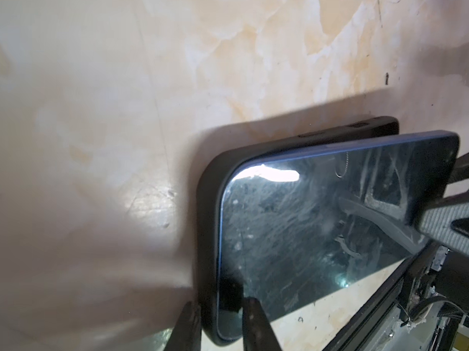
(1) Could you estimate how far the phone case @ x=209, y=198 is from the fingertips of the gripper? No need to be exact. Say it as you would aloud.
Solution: Four centimetres.
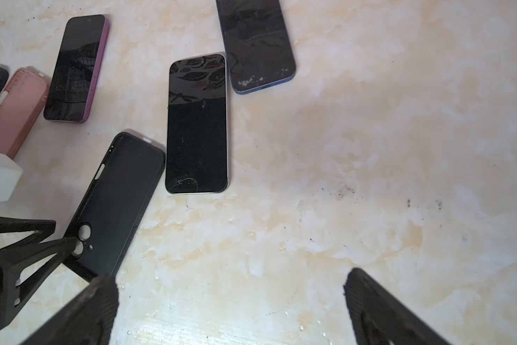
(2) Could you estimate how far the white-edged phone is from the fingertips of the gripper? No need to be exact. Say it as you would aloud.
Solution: Nineteen centimetres.
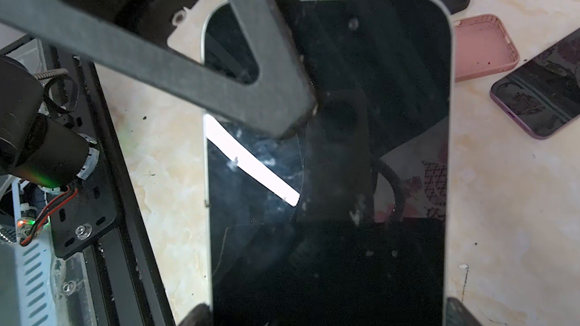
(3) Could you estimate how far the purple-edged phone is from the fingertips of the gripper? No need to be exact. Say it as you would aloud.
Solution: Thirty-four centimetres.
